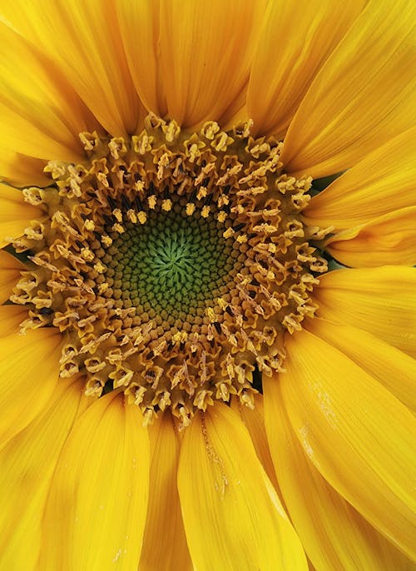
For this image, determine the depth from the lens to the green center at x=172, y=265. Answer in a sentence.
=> That's 23.3 cm.
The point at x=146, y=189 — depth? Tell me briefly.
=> 23.0 cm or so.
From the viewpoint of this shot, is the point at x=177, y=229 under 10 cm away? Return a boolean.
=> False
